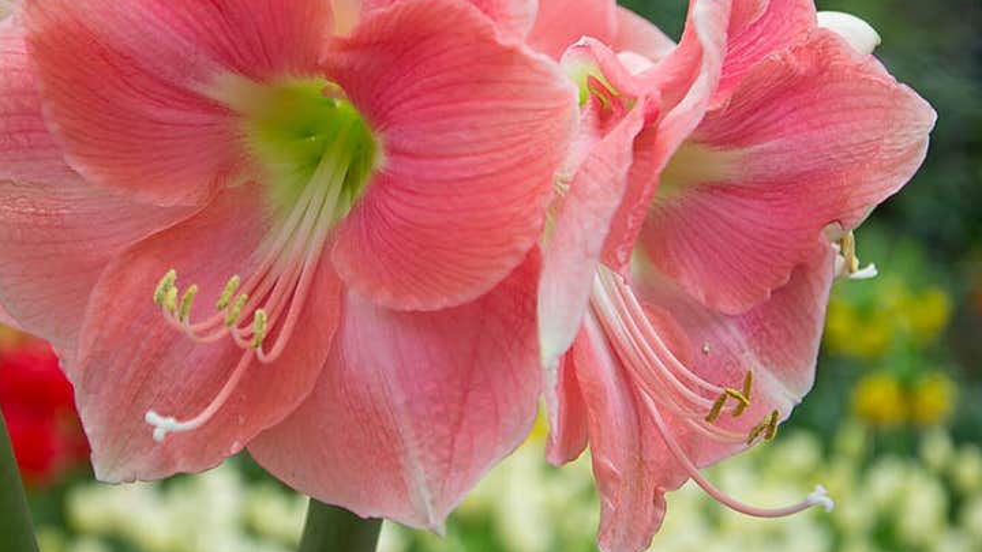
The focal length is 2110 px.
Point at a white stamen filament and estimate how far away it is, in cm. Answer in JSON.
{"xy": [262, 290], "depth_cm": 50.8}
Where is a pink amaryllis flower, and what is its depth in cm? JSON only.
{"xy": [715, 209], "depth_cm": 51.8}
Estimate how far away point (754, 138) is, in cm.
50.2
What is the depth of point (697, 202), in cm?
51.9
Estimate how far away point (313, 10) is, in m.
0.486
